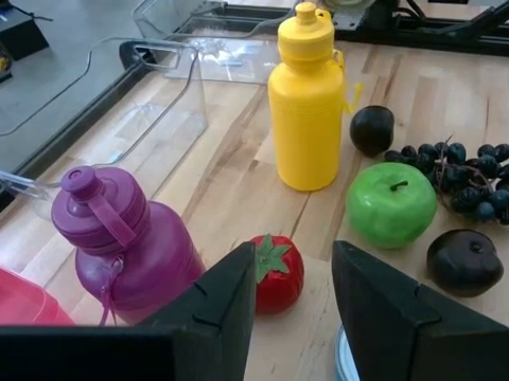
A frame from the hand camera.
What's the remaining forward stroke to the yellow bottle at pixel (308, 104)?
Close to 219 mm.
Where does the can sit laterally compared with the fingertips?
51 mm to the right or so.
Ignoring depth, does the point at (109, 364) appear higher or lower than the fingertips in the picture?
In the picture, the point at (109, 364) appears lower than the fingertips.
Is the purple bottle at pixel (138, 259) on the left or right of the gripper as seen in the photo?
Confirmed: left.
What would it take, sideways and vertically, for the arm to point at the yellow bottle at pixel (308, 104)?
28 mm to the right and 26 mm up in the tool frame.
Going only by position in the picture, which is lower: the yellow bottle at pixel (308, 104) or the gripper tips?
In the picture, the gripper tips appear lower than the yellow bottle at pixel (308, 104).
